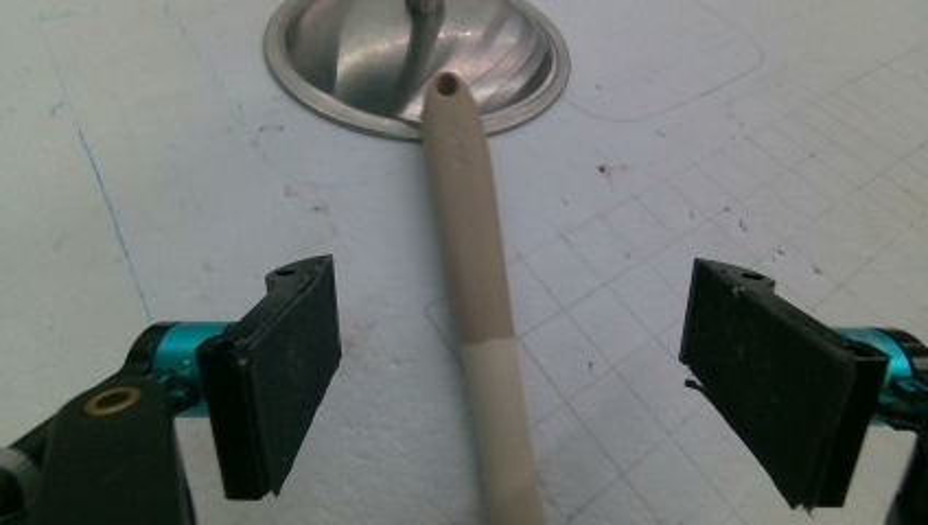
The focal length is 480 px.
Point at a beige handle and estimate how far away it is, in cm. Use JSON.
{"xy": [451, 125], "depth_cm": 18.4}
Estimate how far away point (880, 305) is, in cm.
17.4
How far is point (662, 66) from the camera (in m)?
0.251
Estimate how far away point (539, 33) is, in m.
0.249
